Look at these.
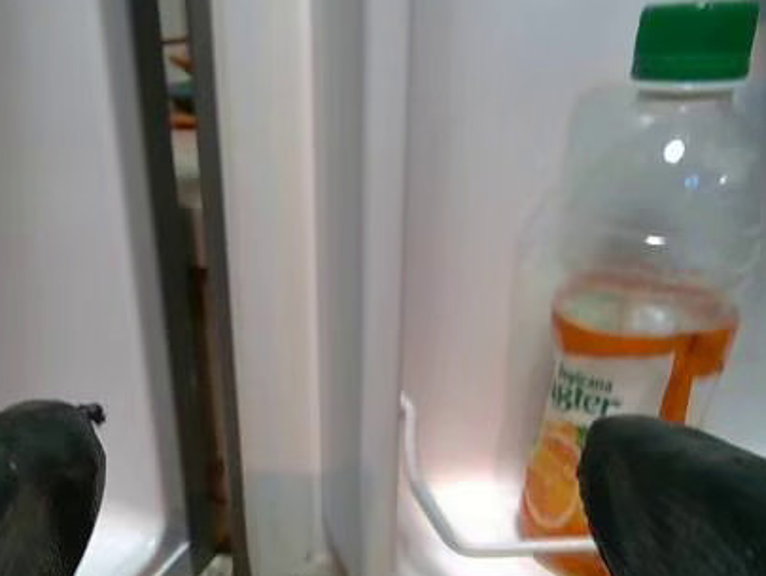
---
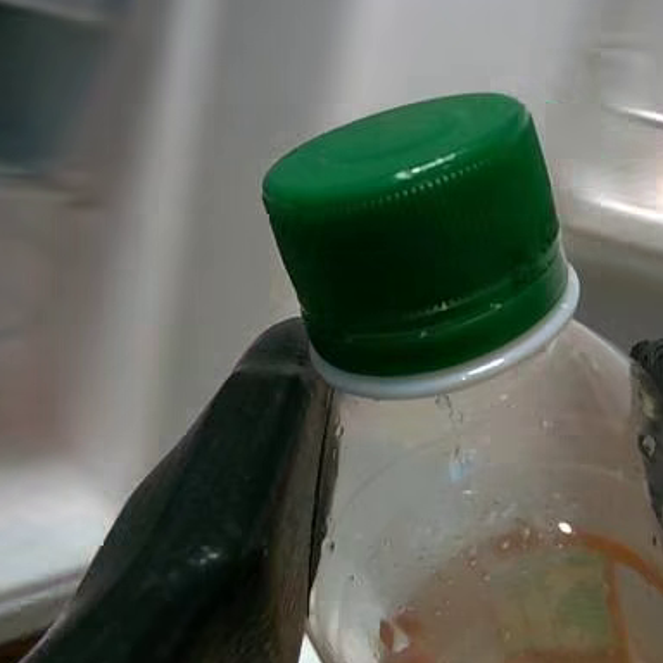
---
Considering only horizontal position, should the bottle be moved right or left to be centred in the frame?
Left.

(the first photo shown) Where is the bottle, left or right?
Right.

